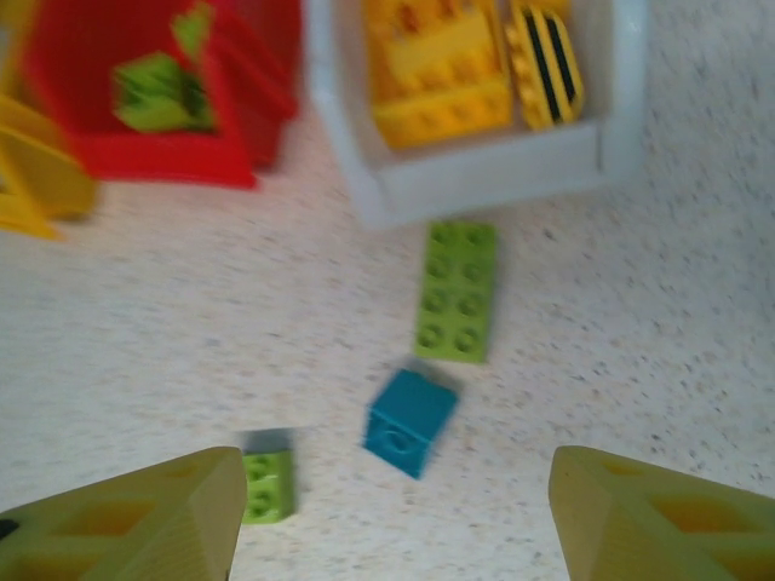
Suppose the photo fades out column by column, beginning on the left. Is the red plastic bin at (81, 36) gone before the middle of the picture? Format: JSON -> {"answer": "yes"}
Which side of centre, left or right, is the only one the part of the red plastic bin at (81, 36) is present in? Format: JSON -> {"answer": "left"}
